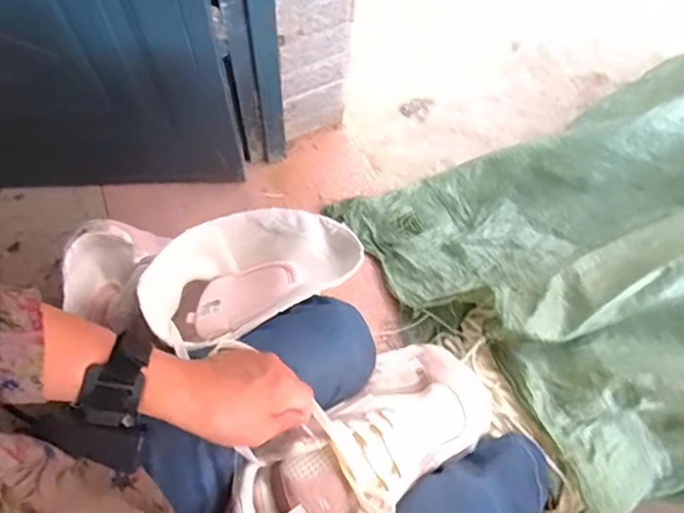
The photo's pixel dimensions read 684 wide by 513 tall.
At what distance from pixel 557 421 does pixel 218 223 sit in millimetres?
555

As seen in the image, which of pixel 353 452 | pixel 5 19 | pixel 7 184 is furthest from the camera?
pixel 7 184

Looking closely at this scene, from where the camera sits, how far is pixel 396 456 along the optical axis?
0.445 meters

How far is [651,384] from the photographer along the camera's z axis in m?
0.758

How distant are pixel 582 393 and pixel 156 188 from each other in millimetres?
798

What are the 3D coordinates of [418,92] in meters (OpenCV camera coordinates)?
(0.166, -0.361, 1.191)

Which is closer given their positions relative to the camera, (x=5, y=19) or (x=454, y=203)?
(x=5, y=19)

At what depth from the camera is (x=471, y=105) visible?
1.201 meters

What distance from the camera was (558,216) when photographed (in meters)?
0.950

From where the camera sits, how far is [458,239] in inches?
38.13

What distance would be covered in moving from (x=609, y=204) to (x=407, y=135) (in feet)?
1.361

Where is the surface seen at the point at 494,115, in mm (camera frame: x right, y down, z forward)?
(330, -307, 1193)

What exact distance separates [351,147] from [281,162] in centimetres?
15.2

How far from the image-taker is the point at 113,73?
731mm

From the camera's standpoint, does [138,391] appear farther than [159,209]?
No

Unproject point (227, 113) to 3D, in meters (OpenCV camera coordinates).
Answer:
(-0.182, -0.227, 0.834)

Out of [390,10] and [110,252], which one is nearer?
[110,252]

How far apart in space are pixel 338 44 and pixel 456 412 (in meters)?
0.648

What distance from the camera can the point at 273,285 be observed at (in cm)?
54.7

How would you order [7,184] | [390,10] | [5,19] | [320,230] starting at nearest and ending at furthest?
[320,230] → [5,19] → [7,184] → [390,10]

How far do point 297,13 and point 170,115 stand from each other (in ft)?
0.812

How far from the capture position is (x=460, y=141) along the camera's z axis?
114.8 centimetres

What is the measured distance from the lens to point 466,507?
1.492 feet
